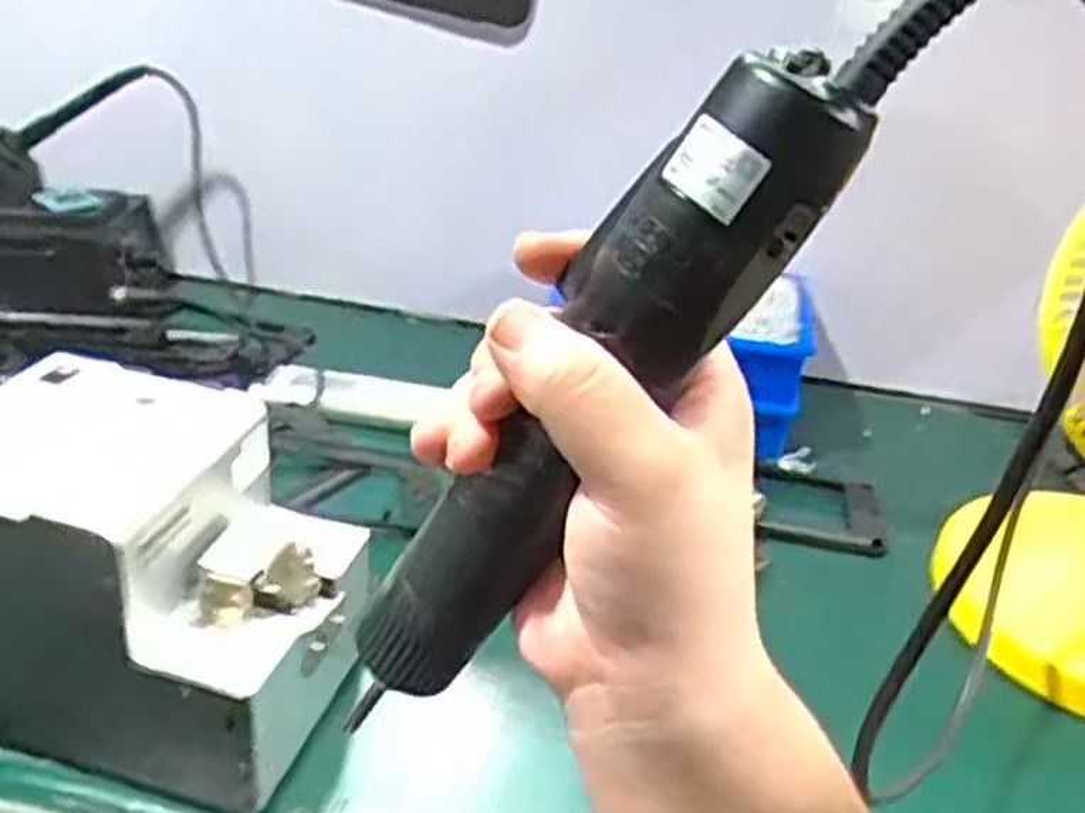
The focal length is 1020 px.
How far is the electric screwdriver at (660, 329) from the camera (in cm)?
26.9
